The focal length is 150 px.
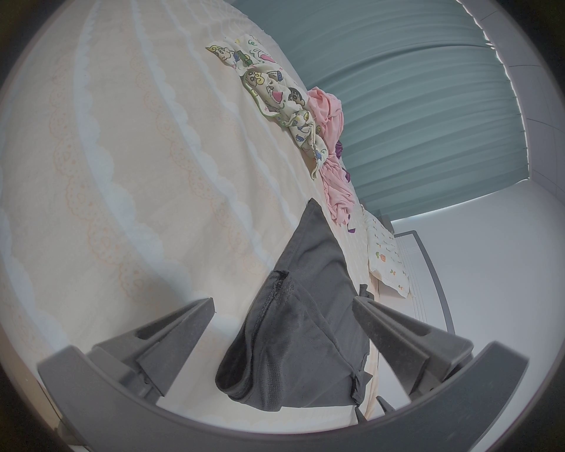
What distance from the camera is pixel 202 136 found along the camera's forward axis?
0.392ft

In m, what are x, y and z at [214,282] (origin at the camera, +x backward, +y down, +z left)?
(-0.103, 0.041, 0.050)

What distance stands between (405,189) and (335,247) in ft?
5.288

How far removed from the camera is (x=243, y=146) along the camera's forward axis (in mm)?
161

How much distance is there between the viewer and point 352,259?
1.544 ft

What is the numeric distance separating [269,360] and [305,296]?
8.1 centimetres

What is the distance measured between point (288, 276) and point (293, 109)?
0.280m

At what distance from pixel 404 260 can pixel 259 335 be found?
51.27 inches

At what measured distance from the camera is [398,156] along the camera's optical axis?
116.7 centimetres

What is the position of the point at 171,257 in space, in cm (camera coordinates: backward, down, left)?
(-8.2, 2.0, 6.9)

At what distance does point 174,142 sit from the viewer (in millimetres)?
96

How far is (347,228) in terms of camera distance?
51.9cm

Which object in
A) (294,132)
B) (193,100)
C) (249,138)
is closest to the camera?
(193,100)

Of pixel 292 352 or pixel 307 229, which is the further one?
pixel 307 229

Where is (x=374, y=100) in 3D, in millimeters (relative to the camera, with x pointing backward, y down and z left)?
(-989, -1123, -824)

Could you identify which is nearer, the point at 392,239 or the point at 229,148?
the point at 229,148

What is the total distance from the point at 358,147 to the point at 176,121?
1.604 meters

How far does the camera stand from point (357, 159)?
1.359 metres

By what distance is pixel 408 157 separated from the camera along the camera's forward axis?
112.6 centimetres

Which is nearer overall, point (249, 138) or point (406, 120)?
point (249, 138)

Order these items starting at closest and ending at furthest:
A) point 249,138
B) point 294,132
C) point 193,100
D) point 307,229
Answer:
1. point 193,100
2. point 249,138
3. point 307,229
4. point 294,132

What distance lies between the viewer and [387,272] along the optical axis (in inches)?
29.74

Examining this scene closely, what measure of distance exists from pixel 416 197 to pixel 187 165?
1931 millimetres
